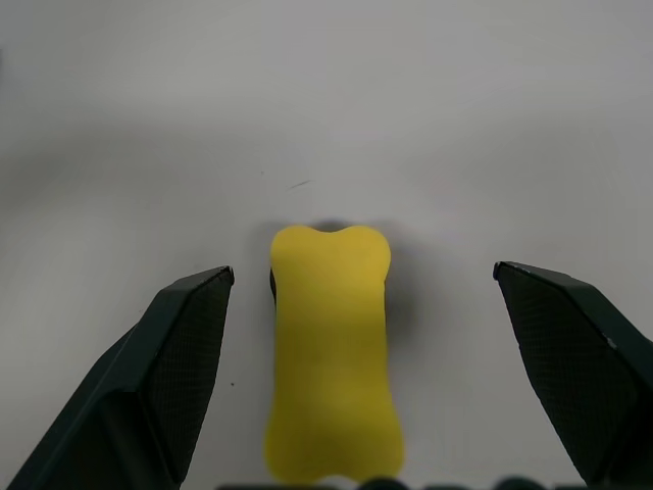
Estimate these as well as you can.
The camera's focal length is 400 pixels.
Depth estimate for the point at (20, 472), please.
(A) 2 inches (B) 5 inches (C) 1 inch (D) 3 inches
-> (A)
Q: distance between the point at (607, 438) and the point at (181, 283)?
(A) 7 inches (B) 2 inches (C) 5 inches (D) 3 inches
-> (D)
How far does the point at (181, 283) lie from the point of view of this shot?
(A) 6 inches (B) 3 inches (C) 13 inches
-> (B)
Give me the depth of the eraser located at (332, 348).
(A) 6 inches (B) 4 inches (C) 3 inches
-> (B)
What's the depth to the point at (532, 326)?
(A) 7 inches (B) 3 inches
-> (B)
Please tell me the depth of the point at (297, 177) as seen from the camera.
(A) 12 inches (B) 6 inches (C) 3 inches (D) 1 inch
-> (B)
